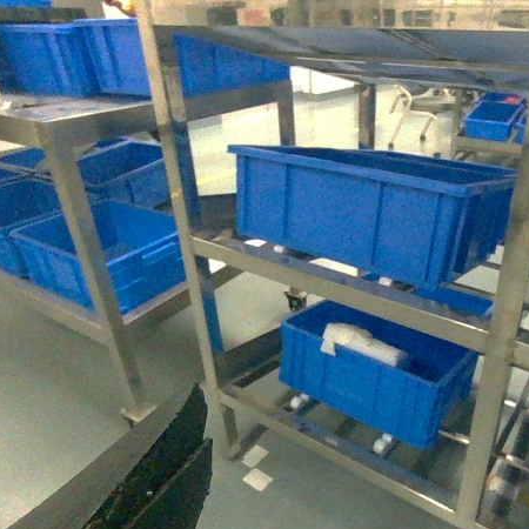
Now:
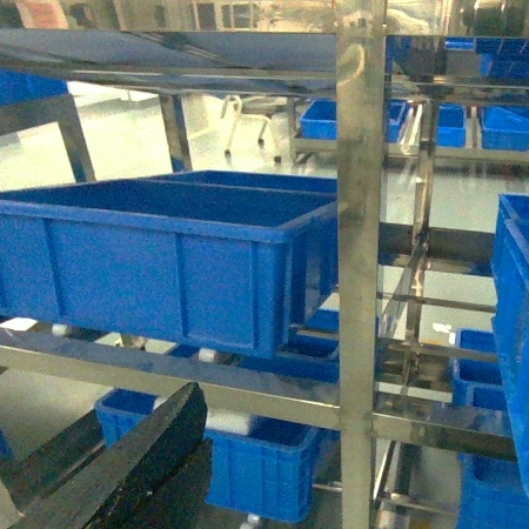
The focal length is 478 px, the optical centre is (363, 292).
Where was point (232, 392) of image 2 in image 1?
[403, 308]
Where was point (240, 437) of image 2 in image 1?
[388, 366]
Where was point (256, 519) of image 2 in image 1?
[389, 439]
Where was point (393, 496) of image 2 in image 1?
[508, 458]
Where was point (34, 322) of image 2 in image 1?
[264, 242]
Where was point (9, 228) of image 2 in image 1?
[261, 169]
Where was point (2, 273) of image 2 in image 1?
[249, 202]
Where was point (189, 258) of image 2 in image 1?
[387, 202]
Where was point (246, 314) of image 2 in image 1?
[423, 251]
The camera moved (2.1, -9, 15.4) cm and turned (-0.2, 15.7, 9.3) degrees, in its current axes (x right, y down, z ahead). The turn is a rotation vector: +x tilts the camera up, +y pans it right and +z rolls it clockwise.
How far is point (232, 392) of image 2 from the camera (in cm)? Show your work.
Same point in image 1: (403, 308)
Lens distortion: small
Without the rotation = (403, 308) rotated by (0.2, -15.7, -9.3) degrees = (273, 311)
Shift in y = 311 − 392 = -81 px
Pixels from centre = 311 − 292 = 19 px
Depth = (focal length × move down − pixels from centre × move ahead) ÷ shift = (478 × (-9) − 19 × 15.4) ÷ (-81) = (-4302 − 292.6) ÷ (-81) = -4594.6 ÷ (-81) = 56.7 cm
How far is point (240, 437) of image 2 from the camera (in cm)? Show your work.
Same point in image 1: (388, 366)
Lens distortion: small
Without the rotation = (388, 366) rotated by (0.2, -15.7, -9.3) degrees = (268, 371)
Shift in y = 371 − 437 = -66 px
Pixels from centre = 371 − 292 = 79 px
Depth = (focal length × move down − pixels from centre × move ahead) ÷ shift = (478 × (-9) − 79 × 15.4) ÷ (-66) = (-4302 − 1216.6) ÷ (-66) = -5518.6 ÷ (-66) = 83.6 cm
